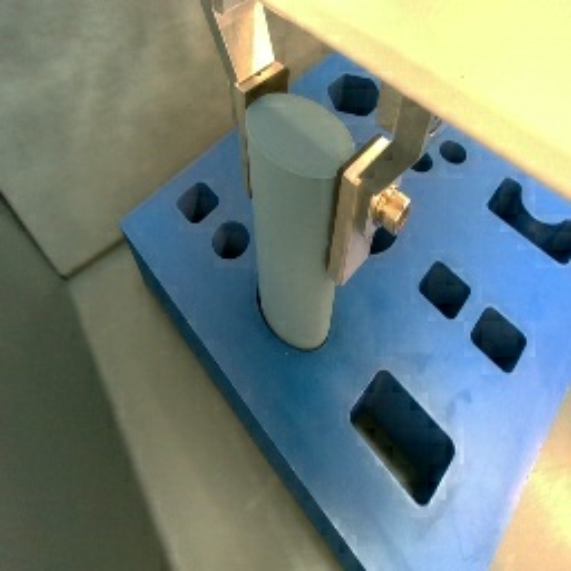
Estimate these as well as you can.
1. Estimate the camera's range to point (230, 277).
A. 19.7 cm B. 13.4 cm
A
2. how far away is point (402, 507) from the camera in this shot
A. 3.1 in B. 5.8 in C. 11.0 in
B
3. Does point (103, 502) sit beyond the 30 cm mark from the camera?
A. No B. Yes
A
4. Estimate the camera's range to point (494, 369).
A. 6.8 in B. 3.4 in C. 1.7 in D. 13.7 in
A
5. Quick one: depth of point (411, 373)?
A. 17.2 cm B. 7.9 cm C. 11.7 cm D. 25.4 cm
A
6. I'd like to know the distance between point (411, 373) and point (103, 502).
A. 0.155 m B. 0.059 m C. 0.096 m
A
